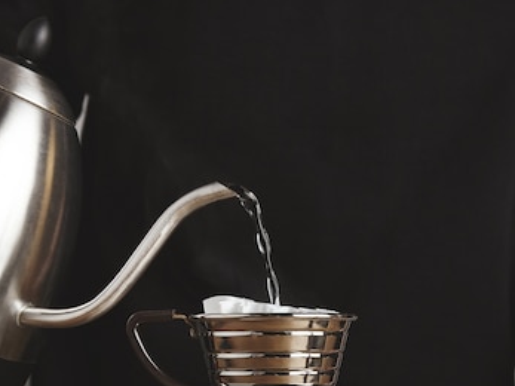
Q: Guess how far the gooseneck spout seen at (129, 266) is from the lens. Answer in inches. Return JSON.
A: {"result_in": 37.8}
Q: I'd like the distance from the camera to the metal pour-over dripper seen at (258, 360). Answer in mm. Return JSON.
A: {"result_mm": 902}
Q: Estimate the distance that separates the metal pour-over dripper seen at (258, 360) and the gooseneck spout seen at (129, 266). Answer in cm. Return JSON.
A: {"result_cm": 10.4}
